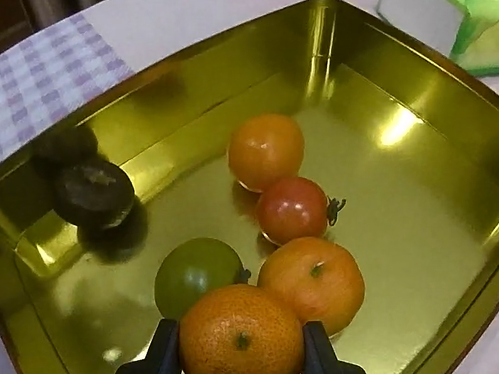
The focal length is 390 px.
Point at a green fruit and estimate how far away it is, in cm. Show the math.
Pixel: (200, 265)
Opposite edges: (154, 296), (233, 250)
Apparent size = √((233 − 154)² + (296 − 250)²) = 91 px
Actual size ≈ 3.5 cm
Distance from the camera = focal length × actual size / apparent size = 390 × 3.5 / 91 = 15.0 cm
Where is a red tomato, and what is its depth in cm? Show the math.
Pixel: (294, 209)
Opposite edges: (262, 193), (324, 231)
Apparent size = √((324 − 262)² + (231 − 193)²) = 73 px
Actual size ≈ 3.1 cm
Distance from the camera = focal length × actual size / apparent size = 390 × 3.1 / 73 = 16.6 cm
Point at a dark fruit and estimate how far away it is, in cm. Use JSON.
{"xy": [92, 189], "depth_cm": 16.4}
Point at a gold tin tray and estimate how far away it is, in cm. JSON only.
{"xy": [451, 186], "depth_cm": 18.9}
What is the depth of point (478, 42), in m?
0.206
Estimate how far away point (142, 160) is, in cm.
20.6
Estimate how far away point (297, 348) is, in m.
0.106
